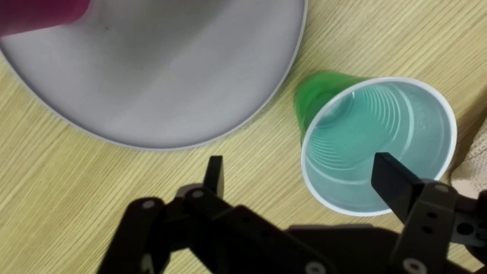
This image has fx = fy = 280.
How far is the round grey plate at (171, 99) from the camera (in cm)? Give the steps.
Real span ≈ 24.5 cm
Opposite edges: (18, 75), (286, 75)
Span in the image = 286 - 18 = 268 px
Distance from the camera = focal length * real span / span in the image = 280 * 24.5 / 268 = 25.6 cm
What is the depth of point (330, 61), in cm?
26.1
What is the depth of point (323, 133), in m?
0.279
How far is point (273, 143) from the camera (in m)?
0.292
